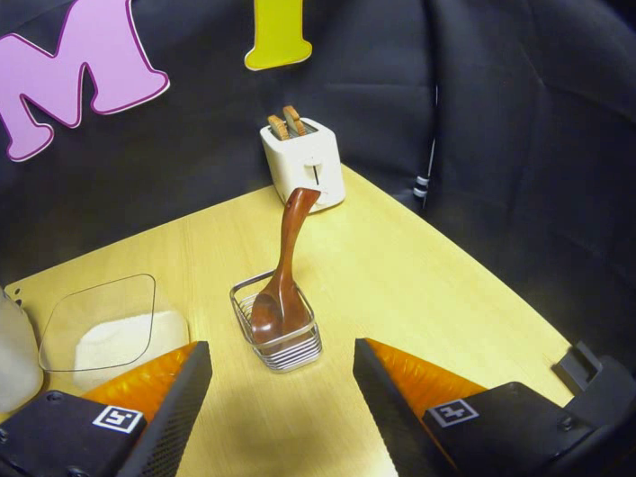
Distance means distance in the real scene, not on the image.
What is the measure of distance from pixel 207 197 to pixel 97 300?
405 millimetres

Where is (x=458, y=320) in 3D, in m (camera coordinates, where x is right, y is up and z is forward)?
(0.196, -0.127, 0.351)

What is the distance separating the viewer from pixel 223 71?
1.549 feet

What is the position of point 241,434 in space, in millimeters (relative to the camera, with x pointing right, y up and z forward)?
(-75, -261, 256)

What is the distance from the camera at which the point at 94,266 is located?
552mm

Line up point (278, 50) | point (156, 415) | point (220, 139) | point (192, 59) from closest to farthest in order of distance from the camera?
point (156, 415) → point (192, 59) → point (278, 50) → point (220, 139)

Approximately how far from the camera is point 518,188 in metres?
0.560

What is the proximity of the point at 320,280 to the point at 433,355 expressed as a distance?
0.712 ft

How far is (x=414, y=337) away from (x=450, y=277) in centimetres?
12.6

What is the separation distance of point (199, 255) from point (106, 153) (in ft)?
1.052

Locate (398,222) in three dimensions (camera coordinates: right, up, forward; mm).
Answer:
(153, 32, 534)

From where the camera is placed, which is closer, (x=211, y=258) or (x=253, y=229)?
(x=211, y=258)

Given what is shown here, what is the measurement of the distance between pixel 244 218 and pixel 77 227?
0.429 m

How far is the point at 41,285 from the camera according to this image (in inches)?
19.43

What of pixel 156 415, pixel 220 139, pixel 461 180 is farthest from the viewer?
pixel 461 180

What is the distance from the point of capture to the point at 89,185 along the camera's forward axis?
1.570 feet

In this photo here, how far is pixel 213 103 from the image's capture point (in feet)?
1.690

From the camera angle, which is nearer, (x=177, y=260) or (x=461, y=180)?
(x=177, y=260)

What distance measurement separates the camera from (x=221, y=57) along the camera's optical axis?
1.455 ft

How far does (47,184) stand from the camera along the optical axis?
1.332 ft

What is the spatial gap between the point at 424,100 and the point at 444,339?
648 mm

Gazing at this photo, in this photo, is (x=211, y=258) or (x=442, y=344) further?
(x=211, y=258)

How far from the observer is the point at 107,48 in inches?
11.69
